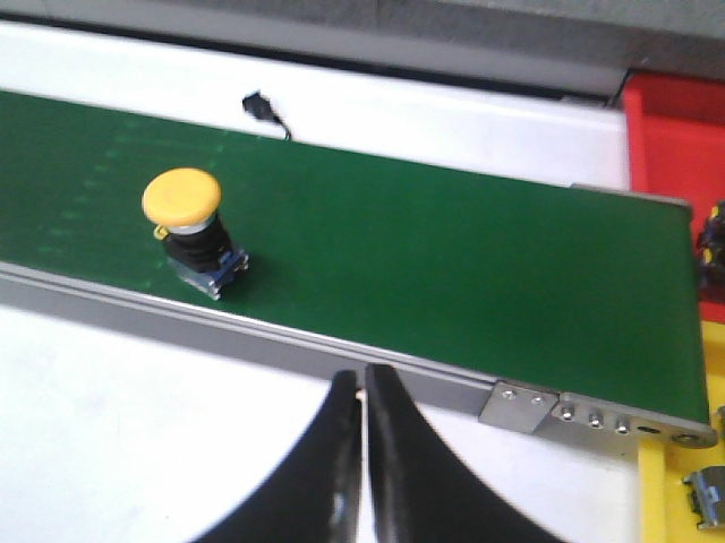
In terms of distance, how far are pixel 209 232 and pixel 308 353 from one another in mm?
99

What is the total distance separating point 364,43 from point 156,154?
0.239m

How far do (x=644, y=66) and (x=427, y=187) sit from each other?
0.239 meters

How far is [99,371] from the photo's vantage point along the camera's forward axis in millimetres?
380

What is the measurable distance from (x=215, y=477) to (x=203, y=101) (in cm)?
34.6

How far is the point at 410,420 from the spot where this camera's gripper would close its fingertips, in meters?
0.029

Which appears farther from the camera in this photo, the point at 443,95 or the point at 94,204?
the point at 443,95

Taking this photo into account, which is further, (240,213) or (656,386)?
(240,213)

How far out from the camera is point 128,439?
355 mm

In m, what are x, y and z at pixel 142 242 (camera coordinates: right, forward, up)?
(-0.136, 0.352, 0.010)

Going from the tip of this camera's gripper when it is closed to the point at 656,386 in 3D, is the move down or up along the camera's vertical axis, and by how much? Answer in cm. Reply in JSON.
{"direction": "down", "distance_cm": 3.6}

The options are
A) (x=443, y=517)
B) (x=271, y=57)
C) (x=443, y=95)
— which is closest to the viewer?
(x=443, y=517)

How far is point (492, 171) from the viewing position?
18.84 inches

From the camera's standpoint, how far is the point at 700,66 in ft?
1.492

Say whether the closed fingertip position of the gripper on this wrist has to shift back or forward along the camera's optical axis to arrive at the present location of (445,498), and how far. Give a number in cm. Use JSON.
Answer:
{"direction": "back", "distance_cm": 4.9}

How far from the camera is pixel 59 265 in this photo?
1.129ft

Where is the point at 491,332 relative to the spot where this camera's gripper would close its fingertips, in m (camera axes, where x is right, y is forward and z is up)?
(0.072, 0.200, -0.010)

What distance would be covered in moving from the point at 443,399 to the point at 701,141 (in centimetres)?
34.4

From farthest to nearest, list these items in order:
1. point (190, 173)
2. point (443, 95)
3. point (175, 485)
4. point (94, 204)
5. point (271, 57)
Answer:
1. point (271, 57)
2. point (443, 95)
3. point (94, 204)
4. point (175, 485)
5. point (190, 173)

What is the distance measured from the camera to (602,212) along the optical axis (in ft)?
1.190

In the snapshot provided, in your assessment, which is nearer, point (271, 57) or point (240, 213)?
point (240, 213)

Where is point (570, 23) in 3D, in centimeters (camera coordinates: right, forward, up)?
(17.0, 45.3, 19.0)

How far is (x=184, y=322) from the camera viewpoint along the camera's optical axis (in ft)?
1.127

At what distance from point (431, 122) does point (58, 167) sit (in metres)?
0.307

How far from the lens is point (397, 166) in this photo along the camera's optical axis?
0.386 meters

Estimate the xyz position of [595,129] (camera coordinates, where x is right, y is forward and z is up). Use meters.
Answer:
(0.213, 0.507, 0.116)

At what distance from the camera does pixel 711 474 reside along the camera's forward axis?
1.002 ft
